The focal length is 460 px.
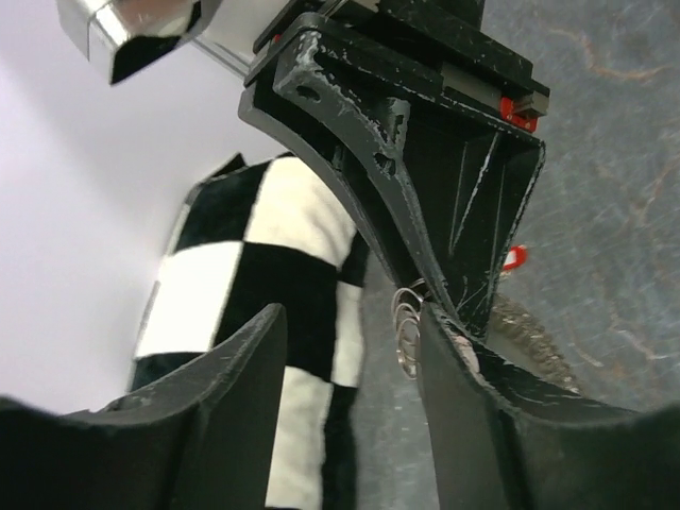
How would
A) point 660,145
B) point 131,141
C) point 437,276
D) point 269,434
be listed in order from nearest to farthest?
point 269,434 → point 437,276 → point 660,145 → point 131,141

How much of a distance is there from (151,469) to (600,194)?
0.47 meters

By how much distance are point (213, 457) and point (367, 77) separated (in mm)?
107

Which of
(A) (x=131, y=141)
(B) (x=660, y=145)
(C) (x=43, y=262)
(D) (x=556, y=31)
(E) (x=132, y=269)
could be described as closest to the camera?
(B) (x=660, y=145)

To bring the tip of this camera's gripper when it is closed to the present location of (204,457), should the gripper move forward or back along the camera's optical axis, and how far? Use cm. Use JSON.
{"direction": "back", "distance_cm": 7.9}

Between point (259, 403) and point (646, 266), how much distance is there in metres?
0.38

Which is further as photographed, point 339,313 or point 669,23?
point 339,313

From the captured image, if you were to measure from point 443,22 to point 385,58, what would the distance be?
0.90 inches

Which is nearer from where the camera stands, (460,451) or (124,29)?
(460,451)

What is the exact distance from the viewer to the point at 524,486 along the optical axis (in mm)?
57

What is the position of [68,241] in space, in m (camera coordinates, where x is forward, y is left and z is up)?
(0.688, 0.400, 0.019)

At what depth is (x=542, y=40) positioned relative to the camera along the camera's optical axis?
1.864 ft

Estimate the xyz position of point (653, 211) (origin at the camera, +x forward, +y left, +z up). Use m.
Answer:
(0.382, -0.270, 0.037)

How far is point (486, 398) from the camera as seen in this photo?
0.07 m

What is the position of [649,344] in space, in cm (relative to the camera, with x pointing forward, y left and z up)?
(34.5, -24.0, -7.0)

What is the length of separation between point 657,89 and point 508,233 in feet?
1.23

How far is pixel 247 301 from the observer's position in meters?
0.55

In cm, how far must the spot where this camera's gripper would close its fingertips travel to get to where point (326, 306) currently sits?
43.4

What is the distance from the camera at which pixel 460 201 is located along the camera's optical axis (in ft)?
0.55

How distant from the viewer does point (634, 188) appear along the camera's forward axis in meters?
0.40

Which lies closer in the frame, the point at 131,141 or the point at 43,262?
the point at 43,262

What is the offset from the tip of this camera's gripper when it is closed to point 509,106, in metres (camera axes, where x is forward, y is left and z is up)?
(0.016, -0.058, 0.073)

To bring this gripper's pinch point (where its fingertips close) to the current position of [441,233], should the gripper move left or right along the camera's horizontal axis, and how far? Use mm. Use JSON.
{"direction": "right", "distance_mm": 33}

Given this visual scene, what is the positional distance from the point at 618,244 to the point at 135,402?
42.4cm

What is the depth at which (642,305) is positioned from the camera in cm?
36.0

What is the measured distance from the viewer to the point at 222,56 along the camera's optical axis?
3.108 feet

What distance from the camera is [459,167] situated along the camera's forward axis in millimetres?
168
